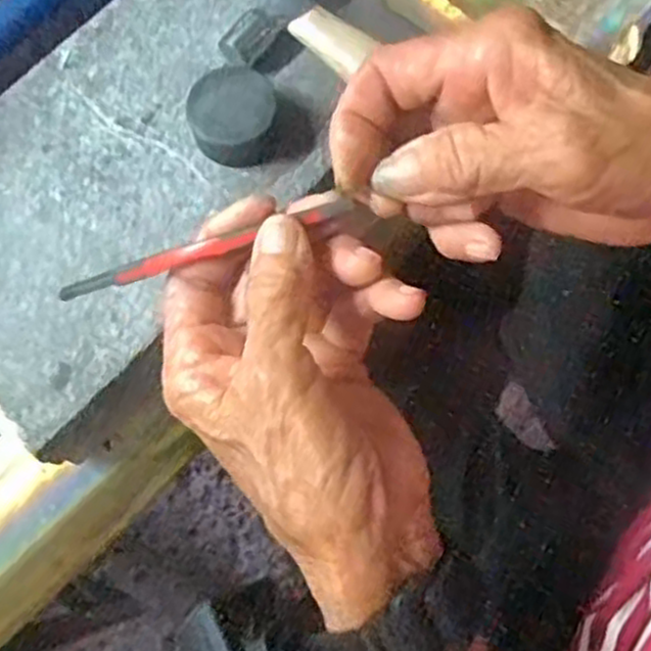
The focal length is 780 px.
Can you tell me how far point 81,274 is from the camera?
0.325 meters

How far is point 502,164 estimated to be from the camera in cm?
22.2

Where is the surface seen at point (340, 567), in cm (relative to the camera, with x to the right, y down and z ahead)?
(0.4, 6.7, 21.6)

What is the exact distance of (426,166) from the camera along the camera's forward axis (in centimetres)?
23.5

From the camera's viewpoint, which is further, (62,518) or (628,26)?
(628,26)

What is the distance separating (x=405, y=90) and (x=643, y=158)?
73mm

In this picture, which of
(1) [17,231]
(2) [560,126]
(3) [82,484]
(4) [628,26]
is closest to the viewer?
(2) [560,126]

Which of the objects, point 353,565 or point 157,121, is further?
point 157,121

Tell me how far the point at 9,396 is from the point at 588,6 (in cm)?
36.4

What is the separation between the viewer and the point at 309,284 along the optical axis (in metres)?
0.235

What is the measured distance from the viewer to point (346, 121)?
0.240 m

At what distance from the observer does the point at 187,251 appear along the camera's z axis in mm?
255

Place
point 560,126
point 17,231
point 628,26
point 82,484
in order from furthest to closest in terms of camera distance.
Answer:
1. point 628,26
2. point 82,484
3. point 17,231
4. point 560,126

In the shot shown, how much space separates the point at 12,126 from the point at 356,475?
233 mm

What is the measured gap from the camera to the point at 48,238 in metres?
0.329

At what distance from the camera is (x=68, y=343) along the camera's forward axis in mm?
317

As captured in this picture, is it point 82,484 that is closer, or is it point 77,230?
point 77,230

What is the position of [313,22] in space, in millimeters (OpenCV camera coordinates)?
(-5, -133, 341)

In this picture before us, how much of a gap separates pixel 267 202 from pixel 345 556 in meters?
0.113

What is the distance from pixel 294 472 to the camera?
0.214 meters

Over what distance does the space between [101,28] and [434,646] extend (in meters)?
0.295

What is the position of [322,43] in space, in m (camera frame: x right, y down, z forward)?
(-0.001, -0.124, 0.341)

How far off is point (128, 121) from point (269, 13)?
0.254ft
